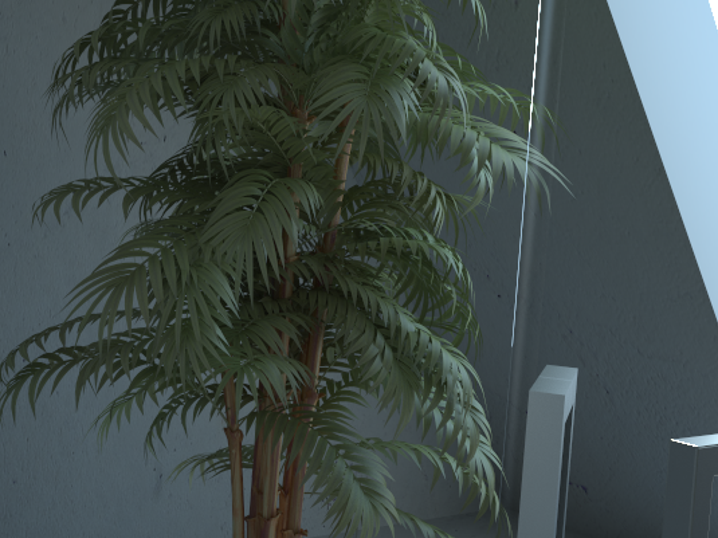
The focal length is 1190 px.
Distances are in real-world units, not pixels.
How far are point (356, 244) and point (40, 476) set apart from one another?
1.33m

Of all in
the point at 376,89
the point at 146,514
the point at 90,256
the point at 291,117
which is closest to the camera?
the point at 376,89

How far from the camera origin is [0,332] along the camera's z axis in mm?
2901

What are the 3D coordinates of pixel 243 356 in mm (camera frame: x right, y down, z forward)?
(-193, 144, 1985)

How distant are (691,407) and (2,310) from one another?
2.63 m

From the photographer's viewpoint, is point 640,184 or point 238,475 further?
point 238,475

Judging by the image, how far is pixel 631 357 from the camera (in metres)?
0.48

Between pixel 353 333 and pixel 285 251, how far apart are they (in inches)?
8.1

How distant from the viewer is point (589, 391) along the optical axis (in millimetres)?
481

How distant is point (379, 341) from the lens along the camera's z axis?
196 centimetres

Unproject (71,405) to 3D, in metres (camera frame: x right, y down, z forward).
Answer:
(-0.74, 0.35, 3.06)

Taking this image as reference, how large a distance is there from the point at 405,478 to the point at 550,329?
346cm

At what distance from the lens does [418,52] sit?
1.73 meters

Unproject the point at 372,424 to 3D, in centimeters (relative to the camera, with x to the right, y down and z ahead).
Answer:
(4, 48, 376)

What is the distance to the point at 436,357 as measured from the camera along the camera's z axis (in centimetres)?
193

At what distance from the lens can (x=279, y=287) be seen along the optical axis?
2.07 meters

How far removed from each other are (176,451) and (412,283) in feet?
4.13

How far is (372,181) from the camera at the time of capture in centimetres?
224

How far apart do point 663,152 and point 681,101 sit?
0.07ft

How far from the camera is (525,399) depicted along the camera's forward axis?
49 centimetres

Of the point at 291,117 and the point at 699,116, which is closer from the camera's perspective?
the point at 699,116

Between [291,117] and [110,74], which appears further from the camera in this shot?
[110,74]

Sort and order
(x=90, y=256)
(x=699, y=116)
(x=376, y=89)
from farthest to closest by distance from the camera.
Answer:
1. (x=90, y=256)
2. (x=376, y=89)
3. (x=699, y=116)
